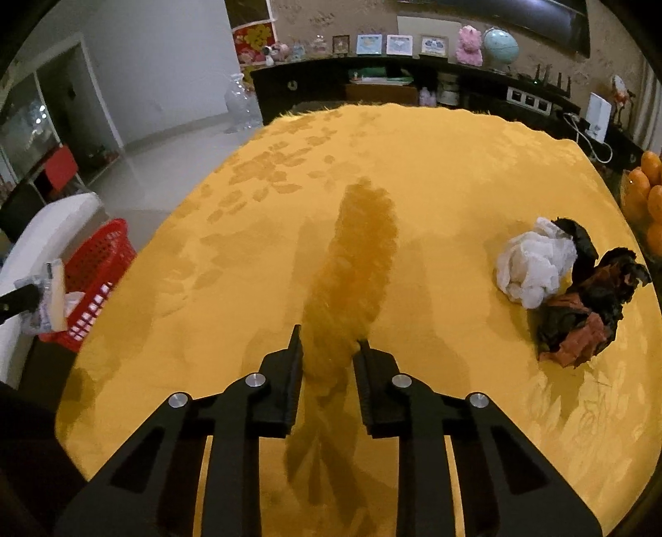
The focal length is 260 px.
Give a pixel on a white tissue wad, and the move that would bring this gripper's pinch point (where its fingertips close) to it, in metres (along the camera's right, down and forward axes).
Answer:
(534, 264), offset (0.122, -0.040, -0.013)

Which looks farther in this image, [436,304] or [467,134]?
[467,134]

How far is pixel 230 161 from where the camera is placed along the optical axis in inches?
12.56

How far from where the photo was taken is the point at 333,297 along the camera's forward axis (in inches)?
4.19

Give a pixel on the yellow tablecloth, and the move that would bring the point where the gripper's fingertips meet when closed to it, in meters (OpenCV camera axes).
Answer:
[435,172], offset (0.112, -0.142, 0.112)

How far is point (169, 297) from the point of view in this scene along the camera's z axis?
0.179m

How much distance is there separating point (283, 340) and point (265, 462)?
7.4 cm

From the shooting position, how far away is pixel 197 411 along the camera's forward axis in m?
0.064

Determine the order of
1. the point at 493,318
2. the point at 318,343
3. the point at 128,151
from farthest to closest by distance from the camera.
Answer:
the point at 128,151, the point at 493,318, the point at 318,343

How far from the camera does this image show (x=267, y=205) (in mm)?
234

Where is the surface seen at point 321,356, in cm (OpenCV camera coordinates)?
(-0.3, 3.5, 10.1)

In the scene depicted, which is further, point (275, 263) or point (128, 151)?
point (128, 151)

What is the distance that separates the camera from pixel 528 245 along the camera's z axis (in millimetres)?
121

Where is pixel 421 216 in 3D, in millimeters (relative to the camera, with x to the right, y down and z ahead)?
(77, -46, 201)

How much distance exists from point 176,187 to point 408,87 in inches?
52.36

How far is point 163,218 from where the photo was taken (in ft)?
3.319

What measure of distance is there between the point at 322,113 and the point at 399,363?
429 mm

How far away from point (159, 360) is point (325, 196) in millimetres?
196

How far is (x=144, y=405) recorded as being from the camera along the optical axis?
0.123 meters
